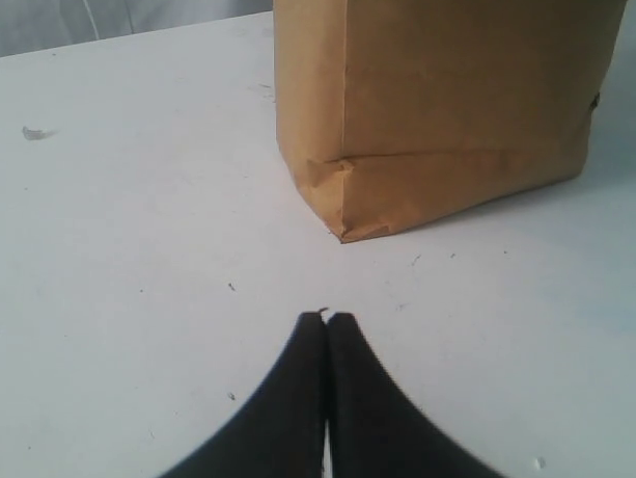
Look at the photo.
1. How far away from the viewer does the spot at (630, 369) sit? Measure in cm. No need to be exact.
30 centimetres.
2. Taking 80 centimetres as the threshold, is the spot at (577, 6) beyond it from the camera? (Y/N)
N.
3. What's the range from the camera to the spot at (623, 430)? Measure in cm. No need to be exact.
27 centimetres.
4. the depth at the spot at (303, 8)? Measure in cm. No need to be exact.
34 centimetres.
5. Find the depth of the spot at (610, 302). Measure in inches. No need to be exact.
13 inches.
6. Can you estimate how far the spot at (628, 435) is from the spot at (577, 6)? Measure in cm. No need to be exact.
25 centimetres.
